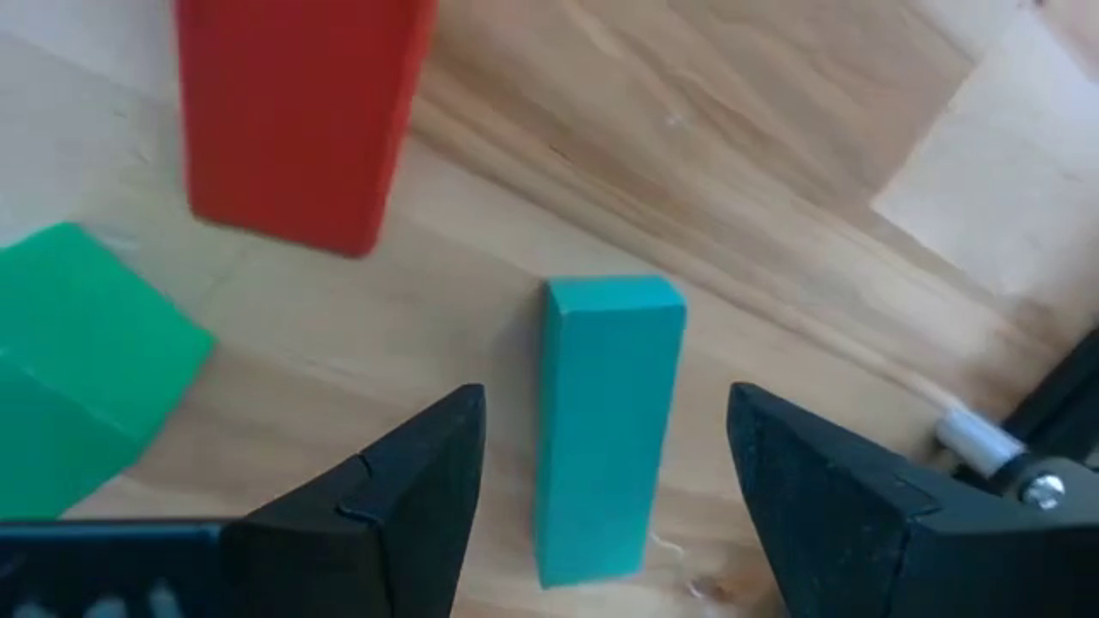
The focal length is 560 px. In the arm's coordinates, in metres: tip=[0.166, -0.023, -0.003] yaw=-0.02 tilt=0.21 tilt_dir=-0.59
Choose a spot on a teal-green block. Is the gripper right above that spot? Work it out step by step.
Teal-green block: pixel (615, 316)
Going straight down, the gripper lands at: (614, 404)
Error right in the image ≈ 0.000 m
Error up in the image ≈ 0.020 m
Image right, in the arm's axes = (cos(yaw), sin(yaw)) = (cos(-0.02), sin(-0.02)) = (1.000, -0.020)
Image up, in the arm's axes = (-sin(yaw), cos(yaw)) = (0.020, 1.000)
Move = error right × image right + error up × image up = 0.000 × (1.000, -0.020) + 0.020 × (0.020, 1.000) = (0.000, 0.020) m
New position = tip + move = (0.166, -0.023) + (0.000, 0.020) = (0.166, -0.003) m
Distance to move = √(0.000² + 0.020²) = 0.02000 m
Lined up (within 0.02 m)? 0.02000 ≥ 0.02, so no
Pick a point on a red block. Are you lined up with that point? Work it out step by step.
Red block: pixel (299, 67)
Going straight down, the gripper lands at: (614, 404)
Error right in the image ≈ -0.046 m
Error up in the image ≈ 0.062 m
Image right, in the arm's axes = (cos(yaw), sin(yaw)) = (cos(-0.02), sin(-0.02)) = (1.000, -0.020)
Image up, in the arm's axes = (-sin(yaw), cos(yaw)) = (0.020, 1.000)
Move = error right × image right + error up × image up = -0.046 × (1.000, -0.020) + 0.062 × (0.020, 1.000) = (-0.045, 0.063) m
New position = tip + move = (0.166, -0.023) + (-0.045, 0.063) = (0.121, 0.040) m
Distance to move = √((-0.045)² + 0.063²) = 0.077 m
Lined up (within 0.02 m)? 0.077 ≥ 0.02, so no
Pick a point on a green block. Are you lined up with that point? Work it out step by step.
Green block: pixel (105, 351)
Going straight down, the gripper lands at: (614, 404)
Error right in the image ≈ -0.079 m
Error up in the image ≈ 0.025 m
Image right, in the arm's axes = (cos(yaw), sin(yaw)) = (cos(-0.02), sin(-0.02)) = (1.000, -0.020)
Image up, in the arm's axes = (-sin(yaw), cos(yaw)) = (0.020, 1.000)
Move = error right × image right + error up × image up = -0.079 × (1.000, -0.020) + 0.025 × (0.020, 1.000) = (-0.079, 0.027) m
New position = tip + move = (0.166, -0.023) + (-0.079, 0.027) = (0.087, 0.004) m
Distance to move = √((-0.079)² + 0.027²) = 0.083 m
Lined up (within 0.02 m)? 0.083 ≥ 0.02, so no
